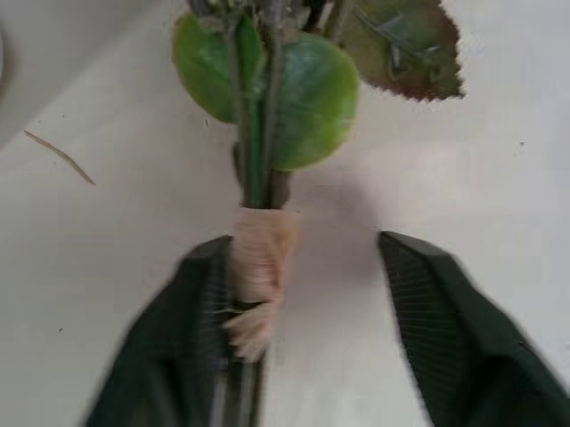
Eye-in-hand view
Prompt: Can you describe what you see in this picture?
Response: A bundle of green stems with leaves, wrapped in a peach-coloured band, lies on a pale surface between two dark, blurry gripper fingers.

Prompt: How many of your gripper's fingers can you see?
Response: I can see two gripper fingers.

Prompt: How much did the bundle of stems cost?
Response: Can't tell from the photo.

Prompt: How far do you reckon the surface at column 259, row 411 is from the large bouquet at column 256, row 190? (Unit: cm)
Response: Looks like 6.1 cm.

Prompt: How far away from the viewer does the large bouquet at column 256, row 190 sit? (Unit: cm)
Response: Close to 9.2 cm.

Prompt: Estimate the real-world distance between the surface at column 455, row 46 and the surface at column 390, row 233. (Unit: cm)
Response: About 5.2 cm.

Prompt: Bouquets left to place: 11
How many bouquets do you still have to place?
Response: 11 bouquets.

